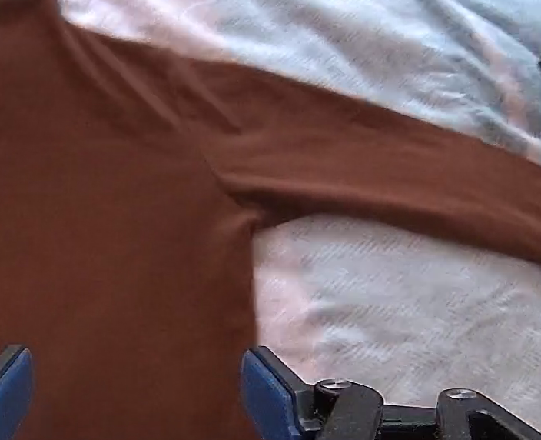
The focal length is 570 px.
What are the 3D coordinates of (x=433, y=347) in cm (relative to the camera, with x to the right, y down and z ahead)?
(11.2, 8.3, 37.7)

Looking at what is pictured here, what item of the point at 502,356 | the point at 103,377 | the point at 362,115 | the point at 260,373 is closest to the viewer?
the point at 260,373

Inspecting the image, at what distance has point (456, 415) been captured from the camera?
9.1 cm

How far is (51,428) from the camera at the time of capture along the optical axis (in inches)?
12.09

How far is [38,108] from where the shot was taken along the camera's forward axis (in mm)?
398

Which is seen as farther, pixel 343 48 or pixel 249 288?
pixel 343 48

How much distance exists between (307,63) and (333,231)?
0.156 m

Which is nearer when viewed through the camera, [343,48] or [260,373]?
[260,373]

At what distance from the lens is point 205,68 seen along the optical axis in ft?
1.471

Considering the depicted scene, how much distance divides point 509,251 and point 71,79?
35.8 cm

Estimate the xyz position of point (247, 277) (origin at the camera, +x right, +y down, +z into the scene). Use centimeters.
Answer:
(-1.5, 3.7, 37.6)

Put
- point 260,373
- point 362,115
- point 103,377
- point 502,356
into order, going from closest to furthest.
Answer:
point 260,373 → point 103,377 → point 502,356 → point 362,115

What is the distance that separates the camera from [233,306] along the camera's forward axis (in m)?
0.367

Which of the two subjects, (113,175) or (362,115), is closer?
(113,175)

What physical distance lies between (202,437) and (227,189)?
166 mm

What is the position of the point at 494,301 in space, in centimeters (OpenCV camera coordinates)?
(16.6, 5.7, 40.0)

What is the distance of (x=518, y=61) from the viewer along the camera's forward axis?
525 millimetres

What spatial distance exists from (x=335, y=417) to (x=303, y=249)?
30.5cm

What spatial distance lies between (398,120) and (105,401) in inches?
12.17

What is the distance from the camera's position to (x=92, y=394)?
1.057 feet

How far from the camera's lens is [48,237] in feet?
1.188

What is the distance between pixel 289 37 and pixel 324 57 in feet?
0.114

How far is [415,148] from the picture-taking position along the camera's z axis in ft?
1.482
